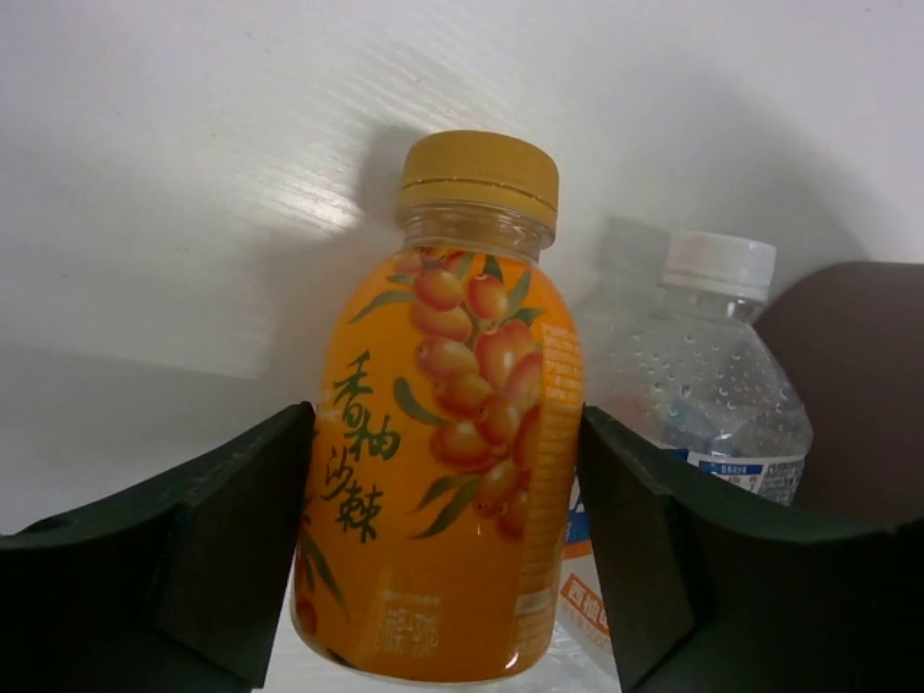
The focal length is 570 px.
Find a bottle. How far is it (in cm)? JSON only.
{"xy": [443, 448], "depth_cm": 10.6}
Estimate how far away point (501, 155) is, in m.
0.12
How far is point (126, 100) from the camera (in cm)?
12.4
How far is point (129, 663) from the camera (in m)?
0.07
